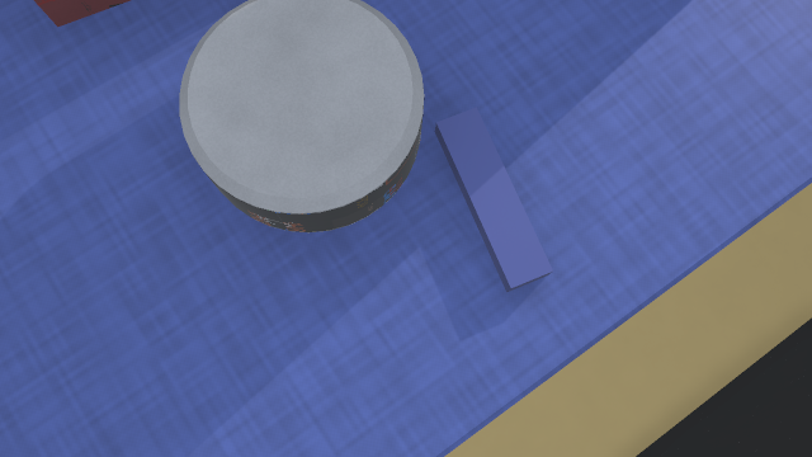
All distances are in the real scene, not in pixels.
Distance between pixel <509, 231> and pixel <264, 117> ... 3.8 inches
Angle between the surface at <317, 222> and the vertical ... 0°
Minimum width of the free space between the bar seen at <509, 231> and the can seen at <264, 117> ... 0.2 inches
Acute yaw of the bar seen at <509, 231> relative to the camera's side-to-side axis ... 68°
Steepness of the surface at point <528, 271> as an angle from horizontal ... 1°
